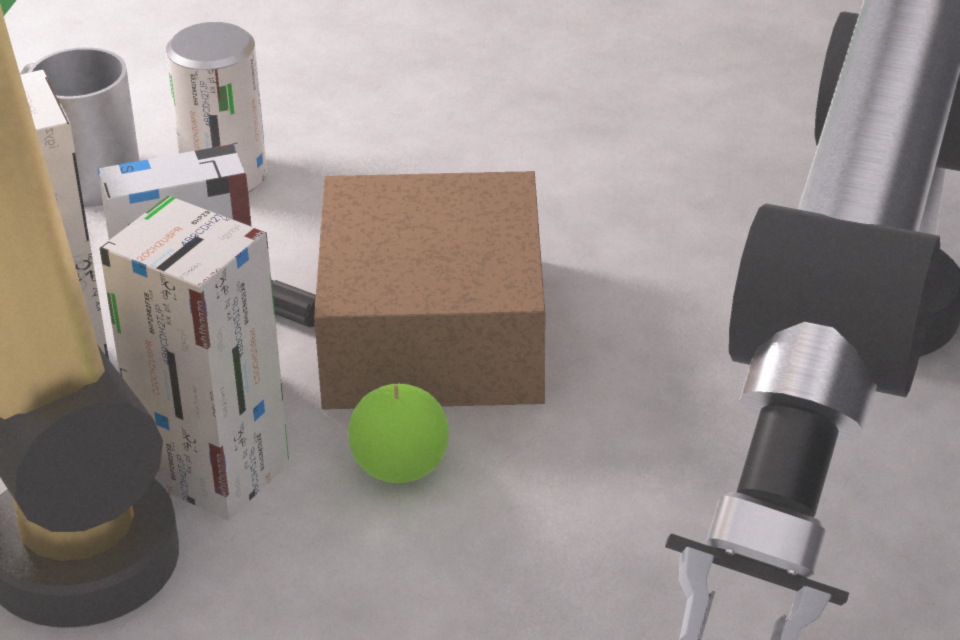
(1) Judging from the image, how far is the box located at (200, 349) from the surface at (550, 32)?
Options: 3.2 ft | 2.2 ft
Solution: 2.2 ft
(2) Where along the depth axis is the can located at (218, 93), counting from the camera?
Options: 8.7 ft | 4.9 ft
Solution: 4.9 ft
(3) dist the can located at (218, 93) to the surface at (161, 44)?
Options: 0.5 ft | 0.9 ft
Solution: 0.9 ft
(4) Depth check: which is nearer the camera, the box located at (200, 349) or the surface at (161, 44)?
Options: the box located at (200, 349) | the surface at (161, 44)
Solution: the box located at (200, 349)
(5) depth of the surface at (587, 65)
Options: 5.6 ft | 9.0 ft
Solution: 5.6 ft
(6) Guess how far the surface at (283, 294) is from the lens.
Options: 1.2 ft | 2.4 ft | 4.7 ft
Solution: 4.7 ft
